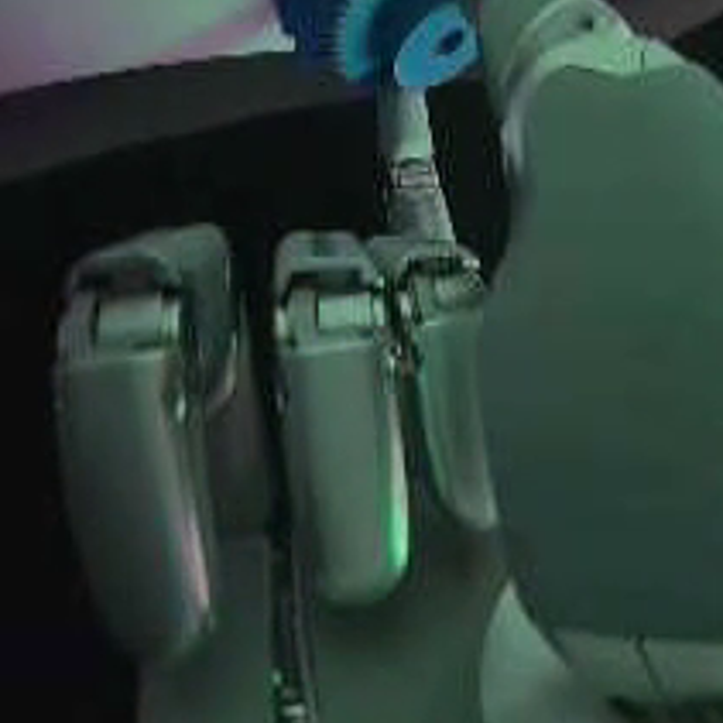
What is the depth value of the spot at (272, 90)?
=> Approximately 24.1cm.
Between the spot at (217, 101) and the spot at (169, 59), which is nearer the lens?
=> The spot at (169, 59).
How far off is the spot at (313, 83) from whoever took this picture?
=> Approximately 25.3cm.
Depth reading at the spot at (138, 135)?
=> Approximately 22.5cm.
